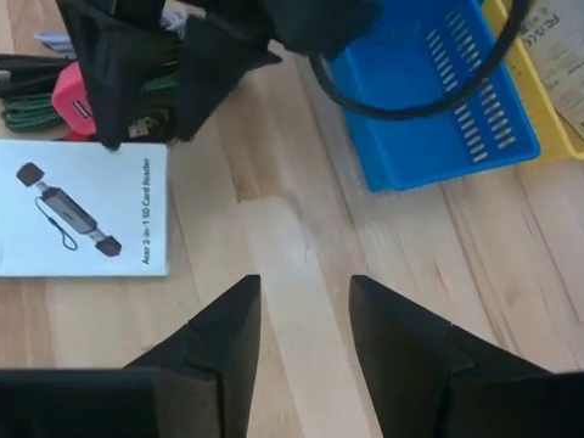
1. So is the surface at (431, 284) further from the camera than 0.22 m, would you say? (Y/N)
Y
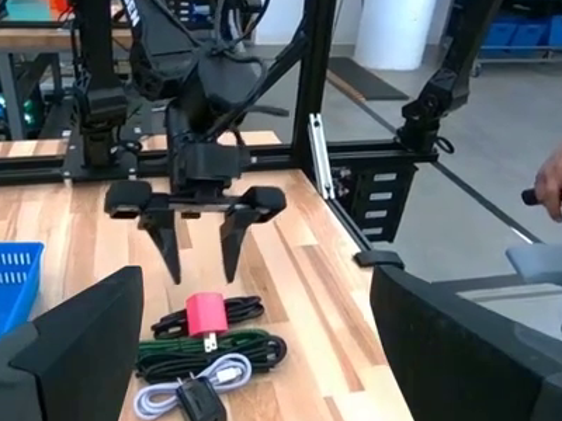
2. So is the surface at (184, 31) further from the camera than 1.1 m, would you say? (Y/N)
N
